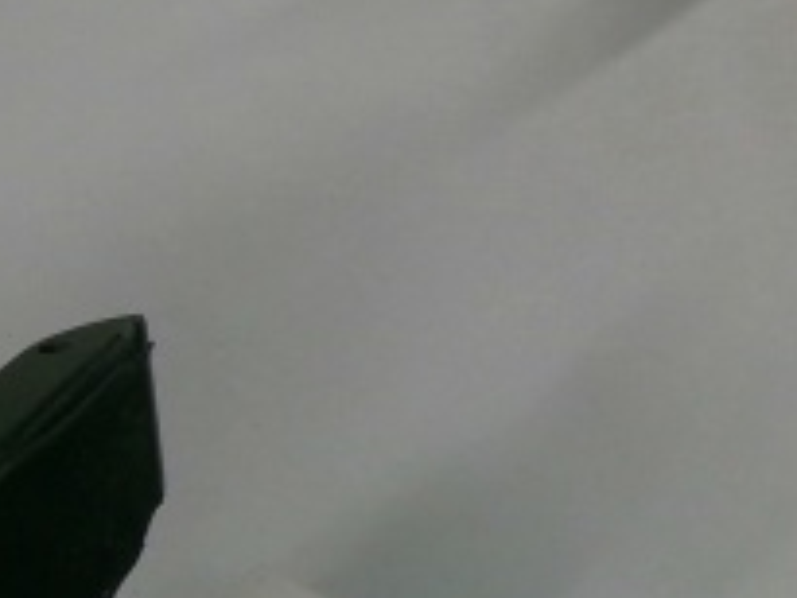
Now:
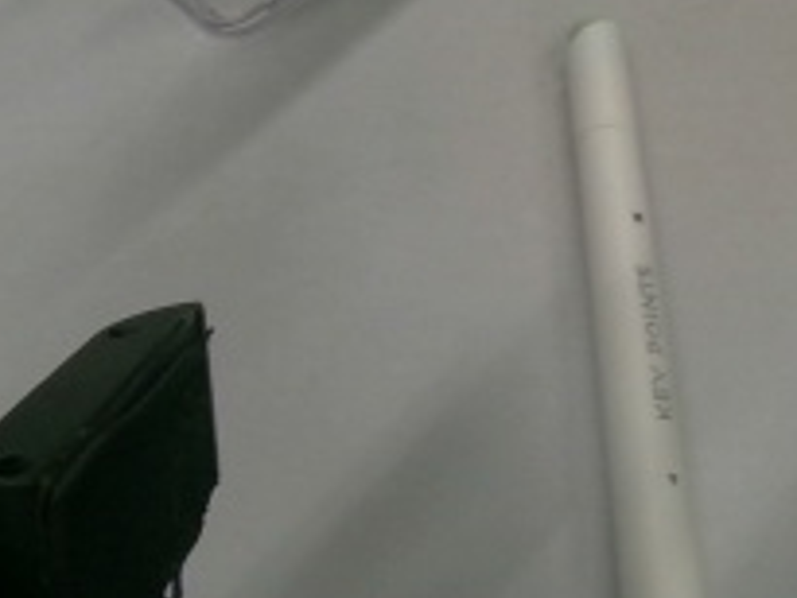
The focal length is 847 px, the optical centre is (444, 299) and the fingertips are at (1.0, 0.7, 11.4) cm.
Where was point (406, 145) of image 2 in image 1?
[753, 78]
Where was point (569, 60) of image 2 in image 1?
out of view
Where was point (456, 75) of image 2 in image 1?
[791, 31]
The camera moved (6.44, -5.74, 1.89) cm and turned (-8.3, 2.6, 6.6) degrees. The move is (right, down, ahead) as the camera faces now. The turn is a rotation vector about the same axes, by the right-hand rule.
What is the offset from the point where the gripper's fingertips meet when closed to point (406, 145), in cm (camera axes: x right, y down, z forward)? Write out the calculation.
In image 1: (753, 78)
Lens distortion: small
Without the rotation = (753, 78) rotated by (8.3, -2.6, -6.6) degrees = (690, -88)
Shift in x = 690 − 406 = 284 px
Pixels from centre = 690 − 444 = 246 px
Depth = (focal length × move right − pixels from centre × move ahead) / shift = (847 × 6.44 − 246 × 1.89) / 284 = (5454.68 − 464.94) / 284 = 4989.74 / 284 = 17.6 cm
Right of the camera = (x − centre x) × depth / focal length = (406 − 444) × 17.6 / 847 = -0.8 cm
Down from the camera = (y − centre y) × depth / focal length = (145 − 299) × 17.6 / 847 = -3.2 cm
From the fingertips = (right, down, depth) − fingertips = (-0.8, -3.2, 17.6) − (1.0, 0.7, 11.4) = (-1.8, -3.9, 6.2) cm
If I closed now, would that point be between the fingertips? no
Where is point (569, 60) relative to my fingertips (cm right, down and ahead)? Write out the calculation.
In image 1: out of view, so can't triangulate
Estimated depth ≈ 17.3 cm
Right of the camera = (x − centre x) × depth / focal length = (569 − 444) × 17.3 / 847 = 2.6 cm
Down from the camera = (y − centre y) × depth / focal length = (60 − 299) × 17.3 / 847 = -4.9 cm
From the fingertips = (right, down, depth) − fingertips = (2.6, -4.9, 17.3) − (1.0, 0.7, 11.4) = (1.6, -5.6, 5.9) cm
If I closed now, would that point be between the fingertips? no
